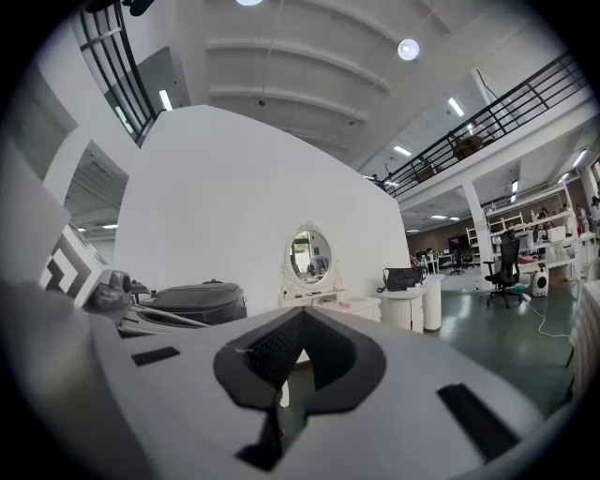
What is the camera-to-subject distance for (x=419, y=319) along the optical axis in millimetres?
1055

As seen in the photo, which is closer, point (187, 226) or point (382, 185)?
point (187, 226)

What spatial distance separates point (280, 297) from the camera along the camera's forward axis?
1.258 meters

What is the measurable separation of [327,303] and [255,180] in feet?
4.765

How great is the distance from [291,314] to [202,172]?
1706mm

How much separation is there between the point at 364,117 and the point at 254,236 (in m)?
5.257

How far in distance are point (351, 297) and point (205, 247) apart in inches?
58.29

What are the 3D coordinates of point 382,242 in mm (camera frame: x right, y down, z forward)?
(1110, 35, 1824)

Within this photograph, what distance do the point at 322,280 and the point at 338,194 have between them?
1084mm

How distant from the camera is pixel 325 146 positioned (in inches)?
184.53

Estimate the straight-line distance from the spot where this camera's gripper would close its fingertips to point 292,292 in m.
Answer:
1.290

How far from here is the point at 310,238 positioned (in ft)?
4.987

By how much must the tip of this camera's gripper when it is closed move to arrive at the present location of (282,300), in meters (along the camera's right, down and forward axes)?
(-0.182, 0.504, 1.128)

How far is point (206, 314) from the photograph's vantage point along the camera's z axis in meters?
0.471

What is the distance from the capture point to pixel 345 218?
1.688 metres

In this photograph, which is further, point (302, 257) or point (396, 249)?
point (396, 249)

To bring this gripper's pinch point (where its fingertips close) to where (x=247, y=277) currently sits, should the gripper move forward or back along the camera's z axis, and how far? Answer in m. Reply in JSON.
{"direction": "forward", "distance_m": 1.092}

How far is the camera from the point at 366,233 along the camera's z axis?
1.749 metres

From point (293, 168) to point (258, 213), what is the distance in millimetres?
735

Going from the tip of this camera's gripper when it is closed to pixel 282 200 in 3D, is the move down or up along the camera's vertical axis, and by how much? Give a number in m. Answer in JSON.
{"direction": "up", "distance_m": 0.476}

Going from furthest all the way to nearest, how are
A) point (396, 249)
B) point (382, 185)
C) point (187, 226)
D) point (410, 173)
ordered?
point (382, 185)
point (410, 173)
point (396, 249)
point (187, 226)

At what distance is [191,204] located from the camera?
1.129 meters

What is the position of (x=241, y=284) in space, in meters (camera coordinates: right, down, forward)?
(-0.547, 0.396, 1.165)

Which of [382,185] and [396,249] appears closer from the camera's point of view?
[396,249]

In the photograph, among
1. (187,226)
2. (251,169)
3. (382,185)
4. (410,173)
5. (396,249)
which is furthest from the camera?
(382,185)

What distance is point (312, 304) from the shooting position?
1.295 meters

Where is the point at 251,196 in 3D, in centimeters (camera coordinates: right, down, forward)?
(-52.4, -44.2, 136.0)
